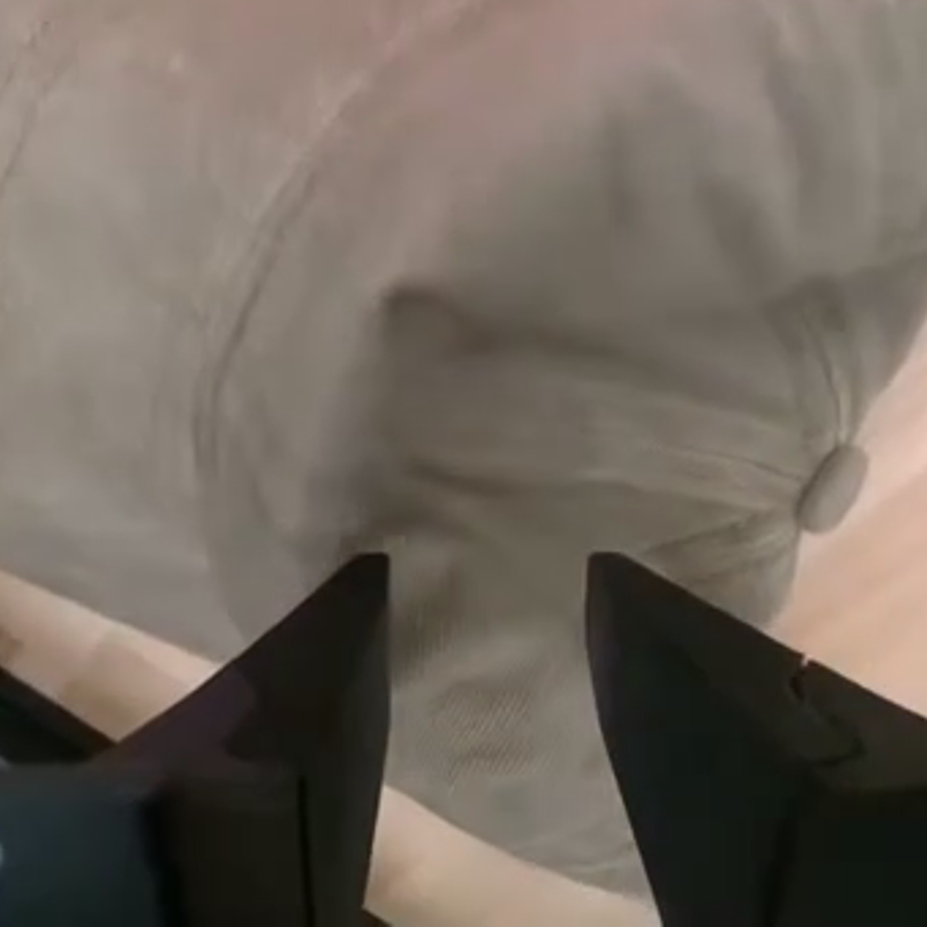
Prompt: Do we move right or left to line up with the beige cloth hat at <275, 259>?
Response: left

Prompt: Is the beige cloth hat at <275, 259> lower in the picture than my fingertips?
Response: no

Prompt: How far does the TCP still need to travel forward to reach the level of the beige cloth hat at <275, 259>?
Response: 4.3 cm

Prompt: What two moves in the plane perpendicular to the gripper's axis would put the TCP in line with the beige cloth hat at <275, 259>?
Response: left: 3.2 cm and up: 3.6 cm

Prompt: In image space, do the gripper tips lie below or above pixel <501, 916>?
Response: above

